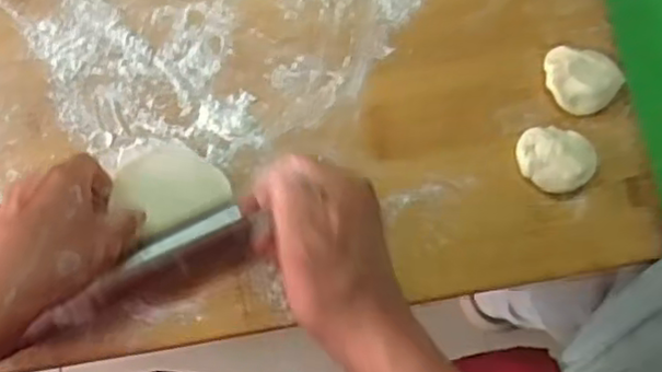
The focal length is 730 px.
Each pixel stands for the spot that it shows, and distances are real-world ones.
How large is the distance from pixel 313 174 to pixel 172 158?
15.7 centimetres

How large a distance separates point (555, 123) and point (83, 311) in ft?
1.198

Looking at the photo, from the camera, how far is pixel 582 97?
0.570 metres

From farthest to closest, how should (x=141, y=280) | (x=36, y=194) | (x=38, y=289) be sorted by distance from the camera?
(x=141, y=280) → (x=36, y=194) → (x=38, y=289)

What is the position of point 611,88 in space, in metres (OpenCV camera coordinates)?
(0.192, -0.070, 0.573)

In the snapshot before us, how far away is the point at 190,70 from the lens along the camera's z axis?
1.782 feet

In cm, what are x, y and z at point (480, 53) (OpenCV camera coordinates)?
(10.6, -10.0, 58.2)

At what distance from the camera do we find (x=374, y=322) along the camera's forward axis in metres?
0.395

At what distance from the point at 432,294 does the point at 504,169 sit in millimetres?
106

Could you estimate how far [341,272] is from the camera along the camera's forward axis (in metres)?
0.400

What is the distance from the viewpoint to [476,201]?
560mm

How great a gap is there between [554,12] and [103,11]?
340 mm

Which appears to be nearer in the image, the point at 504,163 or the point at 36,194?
the point at 36,194

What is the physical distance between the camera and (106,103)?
0.525m

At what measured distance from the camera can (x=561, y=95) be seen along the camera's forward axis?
57.4 cm

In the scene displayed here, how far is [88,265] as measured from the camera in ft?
1.331

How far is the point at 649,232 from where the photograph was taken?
57.0 cm

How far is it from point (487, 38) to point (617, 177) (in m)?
0.137

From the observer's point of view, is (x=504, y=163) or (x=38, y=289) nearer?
(x=38, y=289)

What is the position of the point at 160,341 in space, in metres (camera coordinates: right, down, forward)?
(-0.124, 0.113, 0.509)

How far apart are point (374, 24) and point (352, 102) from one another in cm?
6.5

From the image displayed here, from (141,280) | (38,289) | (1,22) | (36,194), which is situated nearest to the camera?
(38,289)
